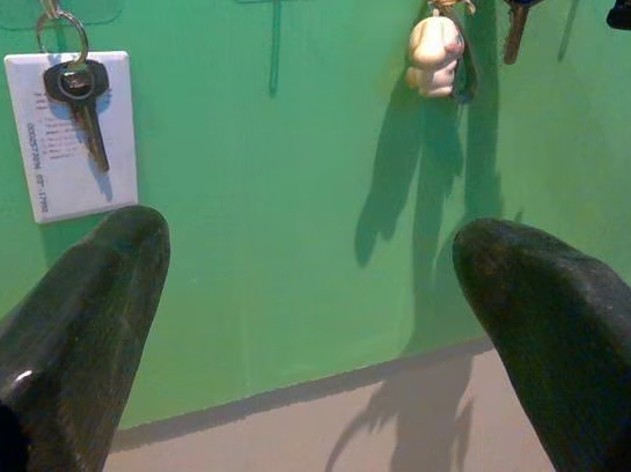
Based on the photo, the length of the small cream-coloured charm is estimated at 4.0 centimetres.
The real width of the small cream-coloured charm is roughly 2.7 centimetres.
